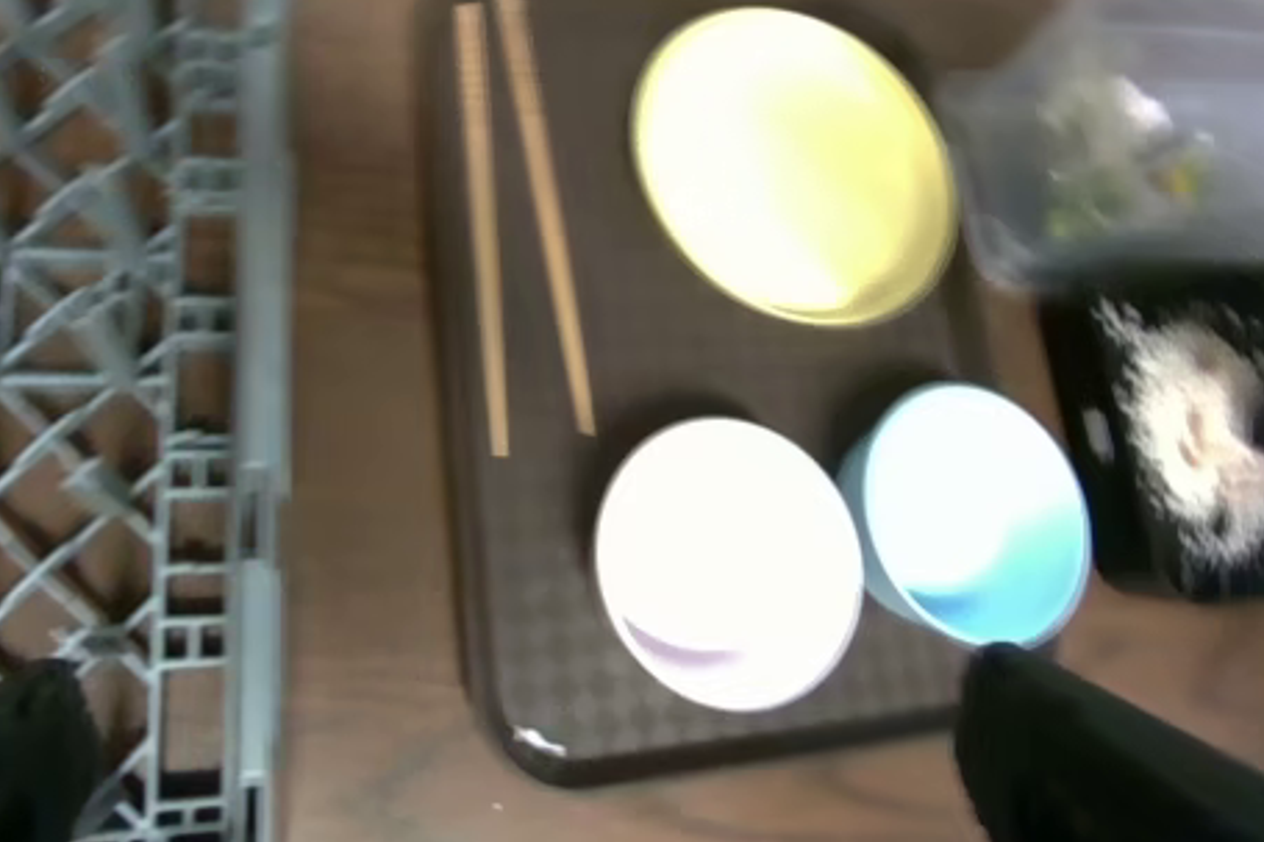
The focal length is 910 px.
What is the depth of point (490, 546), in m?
0.404
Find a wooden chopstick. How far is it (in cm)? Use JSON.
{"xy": [512, 6], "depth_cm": 47.8}
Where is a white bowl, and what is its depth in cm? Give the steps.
Pixel: (729, 546)
Edge pixels: (729, 421), (729, 710)
Apparent size = 710 - 421 = 289 px
Real size ~ 12.4 cm
Distance from the camera = focal length * real size / apparent size = 910 * 12.4 / 289 = 39.0 cm
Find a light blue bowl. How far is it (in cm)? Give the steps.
Pixel: (957, 479)
Edge pixels: (963, 384), (963, 643)
Apparent size = 643 - 384 = 259 px
Real size ~ 12.2 cm
Distance from the camera = focal length * real size / apparent size = 910 * 12.2 / 259 = 42.9 cm
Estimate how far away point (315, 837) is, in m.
0.360
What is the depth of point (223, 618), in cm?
35.6
